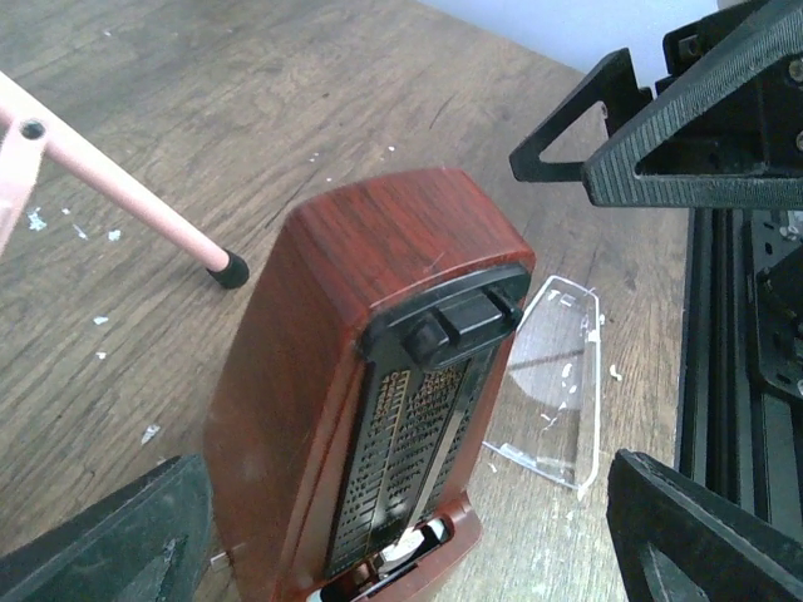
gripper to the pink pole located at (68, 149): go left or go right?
left
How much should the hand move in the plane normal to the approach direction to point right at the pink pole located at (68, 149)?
11.6 centimeters left / 5.0 centimeters up
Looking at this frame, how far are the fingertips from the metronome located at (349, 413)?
2.1 centimeters
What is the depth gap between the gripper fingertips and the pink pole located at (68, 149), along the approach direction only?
10.1 centimeters
